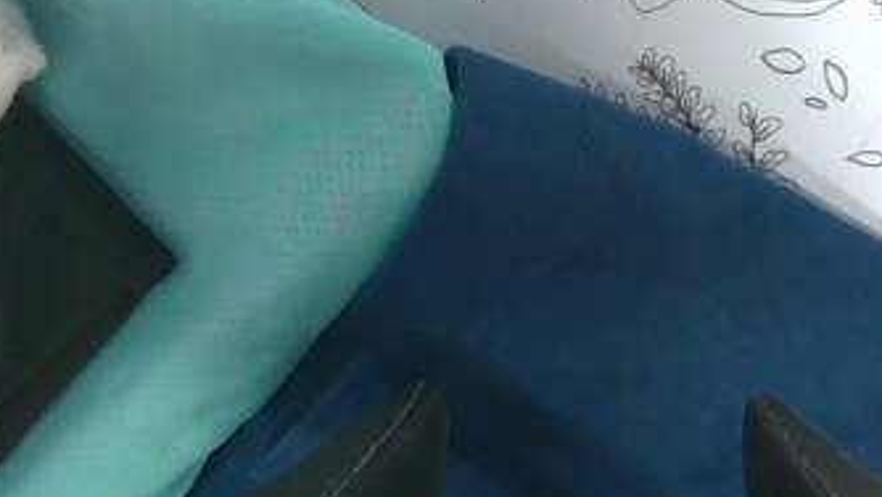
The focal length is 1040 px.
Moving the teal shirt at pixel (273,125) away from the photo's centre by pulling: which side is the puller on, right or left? left
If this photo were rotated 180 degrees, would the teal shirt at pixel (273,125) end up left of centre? no
